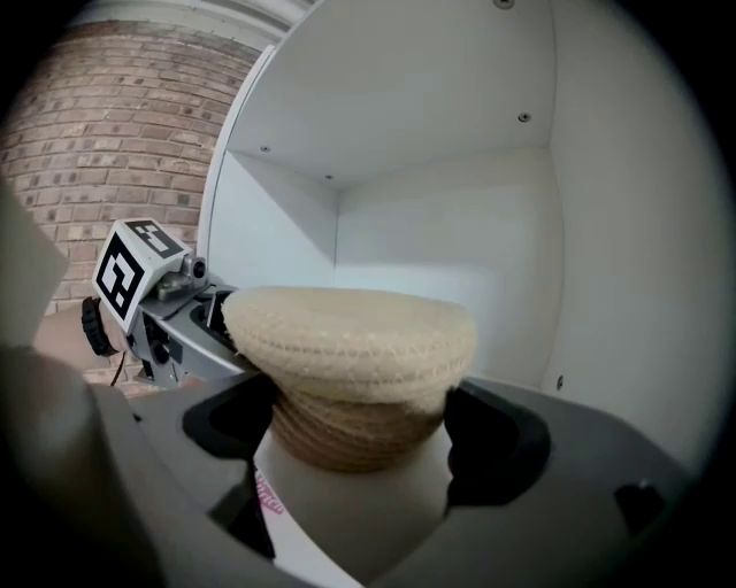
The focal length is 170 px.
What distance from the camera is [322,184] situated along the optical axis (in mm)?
318

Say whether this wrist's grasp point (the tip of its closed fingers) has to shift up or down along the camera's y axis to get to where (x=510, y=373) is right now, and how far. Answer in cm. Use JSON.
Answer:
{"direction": "down", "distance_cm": 5.2}

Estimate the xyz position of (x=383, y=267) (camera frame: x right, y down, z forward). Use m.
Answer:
(0.036, -0.046, 0.295)

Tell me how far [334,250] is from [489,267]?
29.0 centimetres

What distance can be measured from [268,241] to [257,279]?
0.215 ft

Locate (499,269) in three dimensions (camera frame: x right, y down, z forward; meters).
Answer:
(0.168, -0.030, 0.180)

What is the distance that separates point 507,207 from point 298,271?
34.0 centimetres

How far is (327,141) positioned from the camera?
19.6 cm

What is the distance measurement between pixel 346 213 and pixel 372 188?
0.241 ft

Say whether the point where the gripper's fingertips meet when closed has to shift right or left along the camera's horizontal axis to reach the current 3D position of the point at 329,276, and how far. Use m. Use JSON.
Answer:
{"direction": "left", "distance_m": 0.064}

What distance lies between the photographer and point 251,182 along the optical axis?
0.22m

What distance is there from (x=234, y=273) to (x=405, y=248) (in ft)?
0.88

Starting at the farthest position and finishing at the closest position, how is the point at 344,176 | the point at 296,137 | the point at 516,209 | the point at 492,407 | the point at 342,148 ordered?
the point at 344,176 > the point at 342,148 > the point at 296,137 > the point at 516,209 > the point at 492,407

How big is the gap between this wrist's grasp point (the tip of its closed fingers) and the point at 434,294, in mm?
180

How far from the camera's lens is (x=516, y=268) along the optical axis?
166 mm

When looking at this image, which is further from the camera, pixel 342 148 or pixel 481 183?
pixel 342 148

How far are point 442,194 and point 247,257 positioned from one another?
1.009ft

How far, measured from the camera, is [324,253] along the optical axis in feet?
1.15

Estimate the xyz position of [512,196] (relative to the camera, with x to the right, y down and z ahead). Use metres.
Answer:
(0.185, -0.120, 0.159)

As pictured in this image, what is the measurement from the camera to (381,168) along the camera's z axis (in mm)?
257

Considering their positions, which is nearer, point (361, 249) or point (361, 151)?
point (361, 151)

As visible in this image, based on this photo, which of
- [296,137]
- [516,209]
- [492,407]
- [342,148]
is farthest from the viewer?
[342,148]

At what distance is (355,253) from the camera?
0.33 m

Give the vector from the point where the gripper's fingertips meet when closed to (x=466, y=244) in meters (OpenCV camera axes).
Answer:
(0.144, -0.119, 0.099)

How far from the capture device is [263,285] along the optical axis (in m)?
0.27

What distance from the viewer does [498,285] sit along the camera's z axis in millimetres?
183

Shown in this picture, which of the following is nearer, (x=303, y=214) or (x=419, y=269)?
(x=419, y=269)
